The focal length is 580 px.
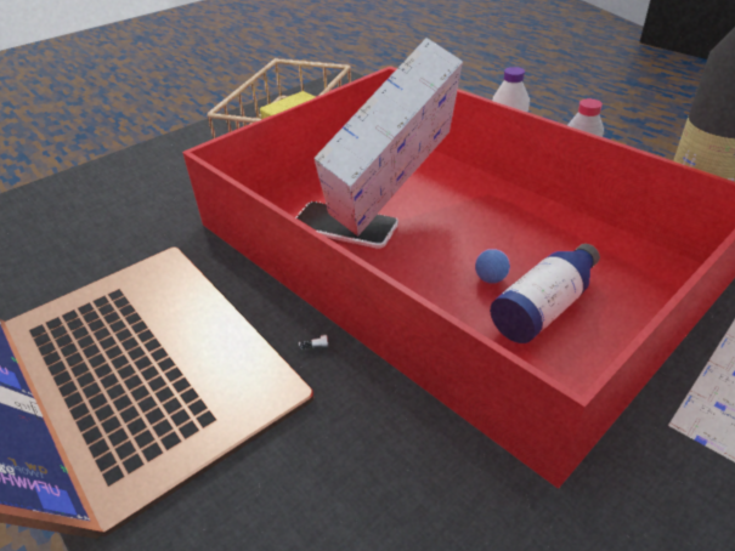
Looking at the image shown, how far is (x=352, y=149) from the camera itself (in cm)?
65.8

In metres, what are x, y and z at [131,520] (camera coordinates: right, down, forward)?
(-0.208, 0.216, 0.513)

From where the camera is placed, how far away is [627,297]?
0.698 m

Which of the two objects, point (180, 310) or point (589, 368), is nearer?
point (589, 368)

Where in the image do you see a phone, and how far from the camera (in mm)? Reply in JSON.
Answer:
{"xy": [340, 232], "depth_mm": 807}

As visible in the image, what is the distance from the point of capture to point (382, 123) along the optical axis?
666 millimetres

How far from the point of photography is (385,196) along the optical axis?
0.783m

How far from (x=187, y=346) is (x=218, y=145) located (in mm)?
304

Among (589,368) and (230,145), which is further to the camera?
(230,145)

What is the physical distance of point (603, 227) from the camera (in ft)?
2.646

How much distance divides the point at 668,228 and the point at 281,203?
1.782 ft

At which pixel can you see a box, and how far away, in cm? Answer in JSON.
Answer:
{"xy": [389, 136], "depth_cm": 66.1}

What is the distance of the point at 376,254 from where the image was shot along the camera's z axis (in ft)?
2.571

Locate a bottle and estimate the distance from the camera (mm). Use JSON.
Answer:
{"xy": [543, 294], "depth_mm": 628}

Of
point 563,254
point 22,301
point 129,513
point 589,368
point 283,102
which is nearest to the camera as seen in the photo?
point 129,513

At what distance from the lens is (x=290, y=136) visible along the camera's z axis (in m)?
0.894

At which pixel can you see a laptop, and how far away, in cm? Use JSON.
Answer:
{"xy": [120, 397], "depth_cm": 60.4}

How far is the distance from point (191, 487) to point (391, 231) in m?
0.421

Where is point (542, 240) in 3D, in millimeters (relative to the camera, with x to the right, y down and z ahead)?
(239, -47, 790)

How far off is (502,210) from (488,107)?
0.519 ft

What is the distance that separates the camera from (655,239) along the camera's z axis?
770 millimetres
